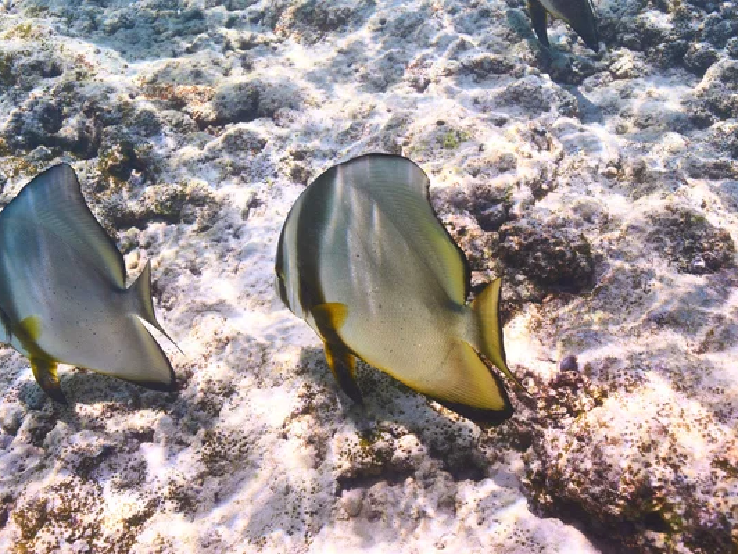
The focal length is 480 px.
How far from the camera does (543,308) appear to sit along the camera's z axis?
104 inches

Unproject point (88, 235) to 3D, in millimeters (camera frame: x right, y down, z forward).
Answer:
(-1250, -185, 2132)

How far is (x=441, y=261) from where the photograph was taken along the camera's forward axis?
1554mm

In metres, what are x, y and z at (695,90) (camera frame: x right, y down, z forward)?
(3.17, -1.80, 4.70)

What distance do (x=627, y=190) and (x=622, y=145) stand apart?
2.70ft

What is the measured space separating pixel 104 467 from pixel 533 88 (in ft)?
14.0

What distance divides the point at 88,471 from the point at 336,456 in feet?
4.18

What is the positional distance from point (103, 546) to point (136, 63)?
4915 mm

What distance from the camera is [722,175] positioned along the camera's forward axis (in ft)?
12.1

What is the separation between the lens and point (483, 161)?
3290mm

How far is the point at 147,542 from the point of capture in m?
2.14

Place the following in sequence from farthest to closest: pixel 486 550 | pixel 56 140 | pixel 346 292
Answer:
pixel 56 140 → pixel 486 550 → pixel 346 292

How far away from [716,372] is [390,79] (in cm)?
390

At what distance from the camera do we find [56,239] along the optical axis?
6.85ft

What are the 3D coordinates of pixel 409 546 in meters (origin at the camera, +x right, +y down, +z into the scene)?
(0.17, 1.11, 1.99)

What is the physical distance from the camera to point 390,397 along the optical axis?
2.29 meters

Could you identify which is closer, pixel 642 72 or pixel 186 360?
pixel 186 360

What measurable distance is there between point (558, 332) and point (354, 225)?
1.44 metres

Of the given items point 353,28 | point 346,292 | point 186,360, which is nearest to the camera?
point 346,292

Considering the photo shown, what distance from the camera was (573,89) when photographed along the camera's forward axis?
195 inches

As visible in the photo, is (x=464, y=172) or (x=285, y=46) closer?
(x=464, y=172)

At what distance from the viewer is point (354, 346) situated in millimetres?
1619

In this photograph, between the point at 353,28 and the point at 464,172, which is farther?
the point at 353,28
